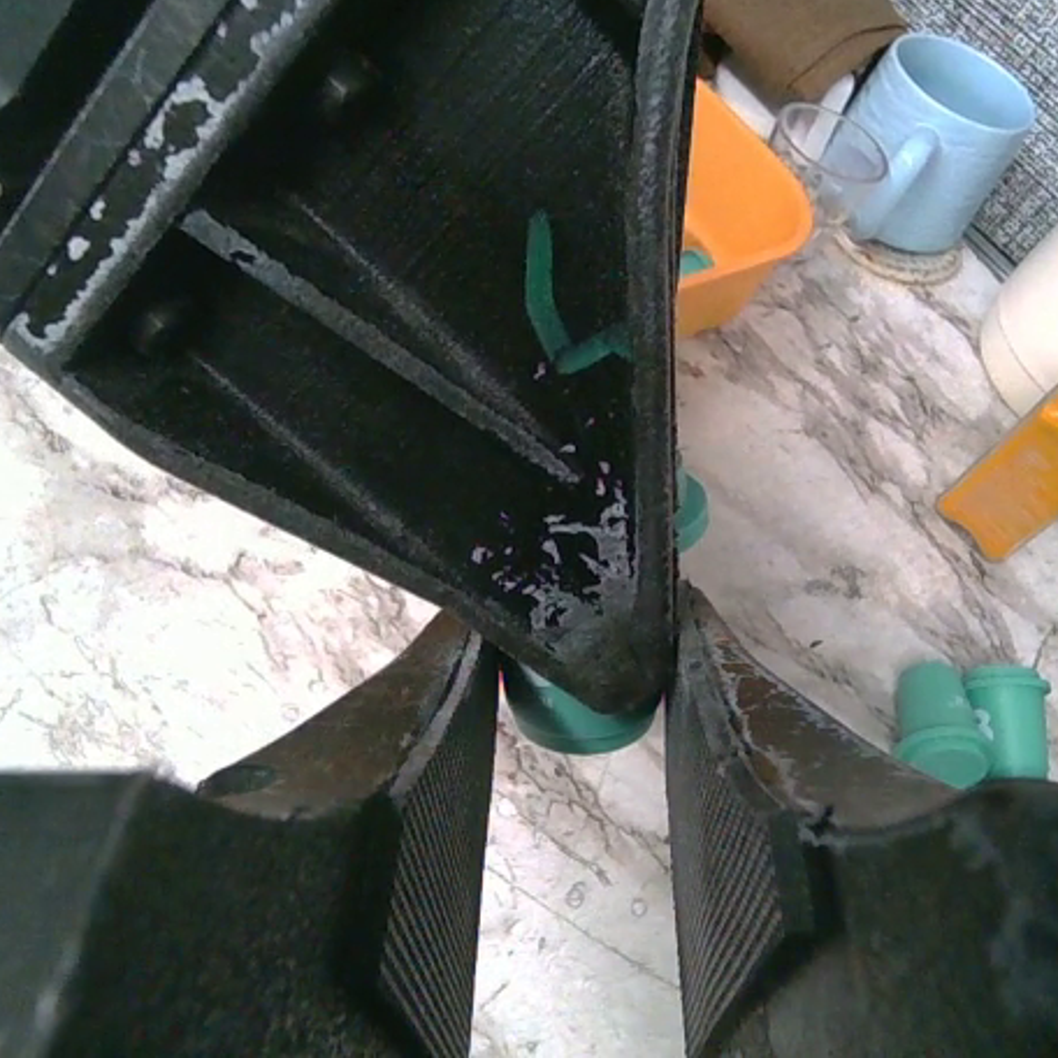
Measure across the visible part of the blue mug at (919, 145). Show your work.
True span ≈ 9.3 cm
Edge pixels: (854, 102), (989, 192)
Apparent span = sqrt((989 - 854)^2 + (192 - 102)^2) = 162 px
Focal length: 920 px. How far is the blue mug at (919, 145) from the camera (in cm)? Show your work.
Depth = focal length * true span / apparent span = 920 * 9.3 / 162 = 52.8 cm
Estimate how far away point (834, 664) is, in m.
0.381
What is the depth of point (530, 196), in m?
0.088
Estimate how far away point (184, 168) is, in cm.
7.6
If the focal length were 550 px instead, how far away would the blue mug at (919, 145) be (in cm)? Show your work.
Depth = focal length * true span / apparent span = 550 * 9.3 / 162 = 31.6 cm
